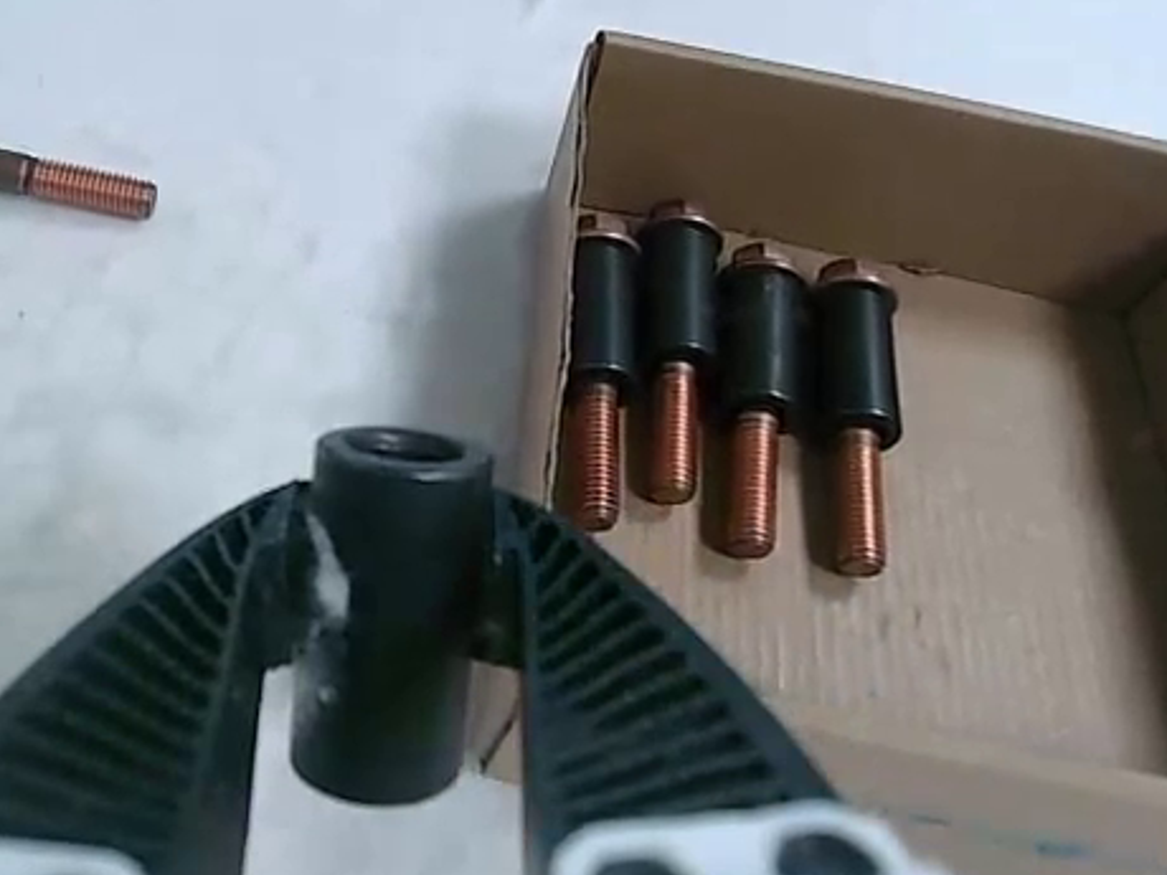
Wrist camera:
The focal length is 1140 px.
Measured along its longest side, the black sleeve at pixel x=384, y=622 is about 4.2 cm.
